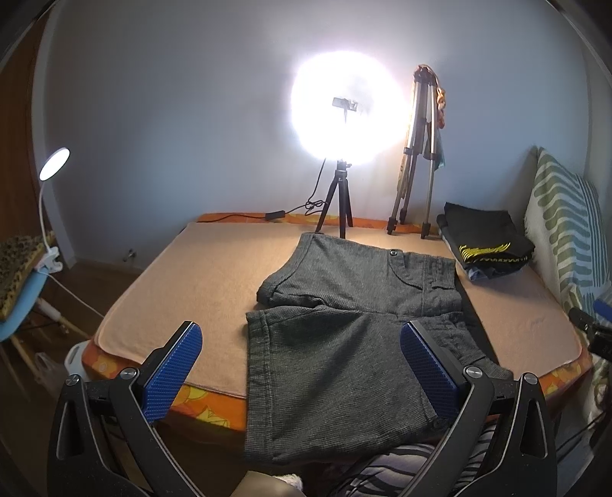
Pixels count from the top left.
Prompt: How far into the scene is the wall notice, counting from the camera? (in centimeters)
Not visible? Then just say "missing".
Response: missing

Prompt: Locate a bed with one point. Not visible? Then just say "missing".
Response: <199, 275>

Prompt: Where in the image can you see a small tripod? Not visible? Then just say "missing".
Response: <342, 181>

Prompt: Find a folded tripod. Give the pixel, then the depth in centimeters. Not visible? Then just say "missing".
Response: <417, 153>, 55.9 cm

